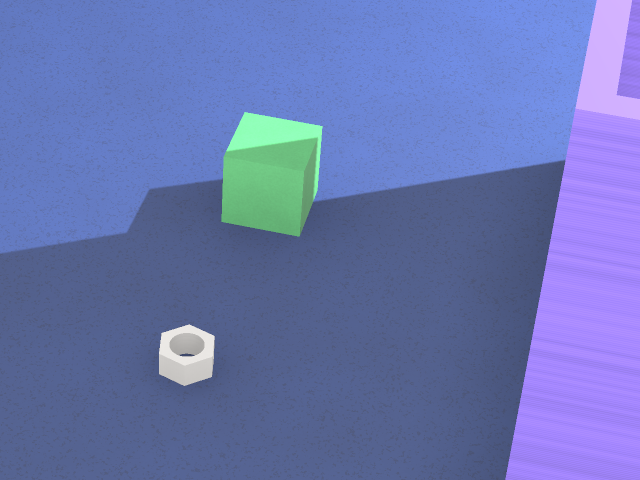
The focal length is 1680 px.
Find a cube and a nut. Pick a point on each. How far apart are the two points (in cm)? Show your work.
Cube: at (271, 174), depth: about 66.0 cm
Nut: at (186, 344), depth: about 61.4 cm
Gap in the image plane: about 7.0 cm
Depth gap = 66.0 - 61.4 = 4.6 cm
Straight-line distance = sqrt(gap in the image plane^2 + depth gap^2) = sqrt(7.0^2 + 4.6^2) = 8.4 cm
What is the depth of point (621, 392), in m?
0.407
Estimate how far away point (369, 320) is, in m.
0.638
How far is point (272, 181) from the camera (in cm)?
66.2
